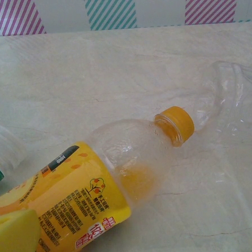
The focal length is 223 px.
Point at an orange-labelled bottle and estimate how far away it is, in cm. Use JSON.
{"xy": [75, 191], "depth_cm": 12.2}
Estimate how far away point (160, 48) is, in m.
0.334
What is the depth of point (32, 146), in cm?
22.4
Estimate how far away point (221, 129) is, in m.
0.217
